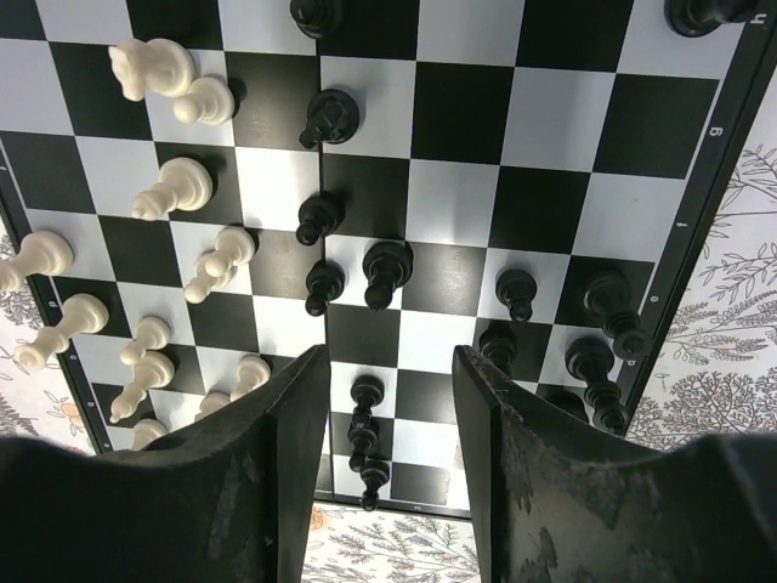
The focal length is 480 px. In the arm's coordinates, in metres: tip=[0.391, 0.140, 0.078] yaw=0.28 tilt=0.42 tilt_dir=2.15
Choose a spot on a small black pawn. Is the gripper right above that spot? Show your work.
Small black pawn: at (386, 266)
Going straight down, the gripper lands at: (405, 286)
Gap right in the picture ≈ -0.006 m
Gap up in the picture ≈ 0.014 m
Picture right, in the arm's axes = (cos(yaw), sin(yaw)) = (cos(0.28), sin(0.28)) = (0.961, 0.276)
Picture up, in the arm's axes = (-sin(yaw), cos(yaw)) = (-0.276, 0.961)
Move = gap right * picture right + gap up * picture up = -0.006 * (0.961, 0.276) + 0.014 * (-0.276, 0.961) = (-0.010, 0.012) m
Goal = tip + move = (0.391, 0.140) + (-0.010, 0.012) = (0.381, 0.152) m
Length of the move = sqrt((-0.010)^2 + 0.012^2) = 0.016 m
Lined up (within 0.02 m)? 0.016 < 0.02, so yes
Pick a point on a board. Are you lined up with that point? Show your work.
Board: at (538, 136)
Going straight down, the gripper lands at: (405, 286)
Gap right in the picture ≈ 0.045 m
Gap up in the picture ≈ 0.060 m
Picture right, in the arm's axes = (cos(yaw), sin(yaw)) = (cos(0.28), sin(0.28)) = (0.961, 0.276)
Picture up, in the arm's axes = (-sin(yaw), cos(yaw)) = (-0.276, 0.961)
Move = gap right * picture right + gap up * picture up = 0.045 * (0.961, 0.276) + 0.060 * (-0.276, 0.961) = (0.027, 0.070) m
Goal = tip + move = (0.391, 0.140) + (0.027, 0.070) = (0.418, 0.210) m
Length of the move = sqrt(0.027^2 + 0.070^2) = 0.075 m
Lined up (within 0.02 m)? 0.075 >= 0.02, so no
